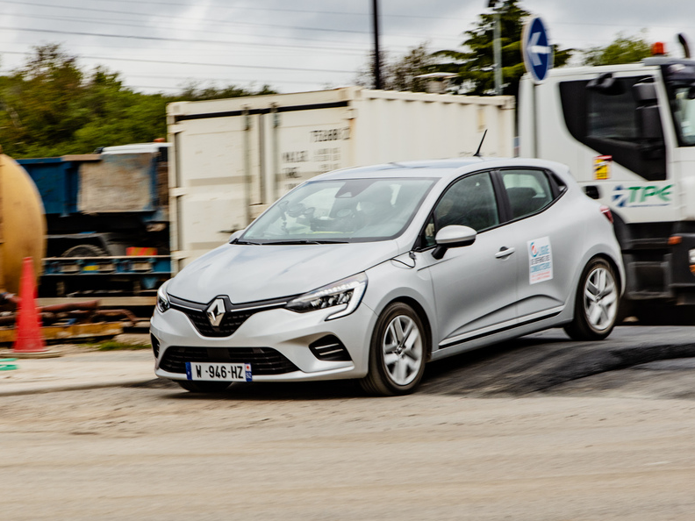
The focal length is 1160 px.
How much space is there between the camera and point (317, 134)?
42.5 feet

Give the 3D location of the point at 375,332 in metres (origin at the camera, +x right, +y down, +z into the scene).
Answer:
(0.19, 0.48, 7.77)

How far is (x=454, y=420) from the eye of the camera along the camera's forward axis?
6874 millimetres

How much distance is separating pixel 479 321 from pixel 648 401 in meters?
1.64

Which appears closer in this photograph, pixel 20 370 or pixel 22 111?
pixel 20 370

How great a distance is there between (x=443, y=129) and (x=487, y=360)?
18.2 feet

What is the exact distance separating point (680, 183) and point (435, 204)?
14.7 ft

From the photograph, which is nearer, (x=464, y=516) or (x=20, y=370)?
(x=464, y=516)

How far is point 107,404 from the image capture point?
805 centimetres

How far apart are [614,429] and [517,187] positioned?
132 inches

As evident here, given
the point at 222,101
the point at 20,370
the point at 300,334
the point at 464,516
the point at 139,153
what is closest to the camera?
the point at 464,516

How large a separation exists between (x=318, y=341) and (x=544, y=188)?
118 inches

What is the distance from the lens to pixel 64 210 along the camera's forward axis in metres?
18.6

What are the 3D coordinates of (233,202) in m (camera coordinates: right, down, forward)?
(-1.32, -0.68, 13.54)

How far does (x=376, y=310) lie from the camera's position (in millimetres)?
7776

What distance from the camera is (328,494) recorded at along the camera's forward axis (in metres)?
4.98

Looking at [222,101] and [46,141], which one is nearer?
[222,101]

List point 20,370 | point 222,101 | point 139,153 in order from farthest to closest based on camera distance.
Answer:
point 139,153, point 222,101, point 20,370

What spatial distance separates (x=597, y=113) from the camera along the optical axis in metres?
12.3

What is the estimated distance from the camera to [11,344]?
12757 millimetres

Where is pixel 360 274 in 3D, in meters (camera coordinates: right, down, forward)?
(0.09, 0.09, 7.81)

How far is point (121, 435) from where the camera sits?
6.69 metres

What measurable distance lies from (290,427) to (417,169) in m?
3.03
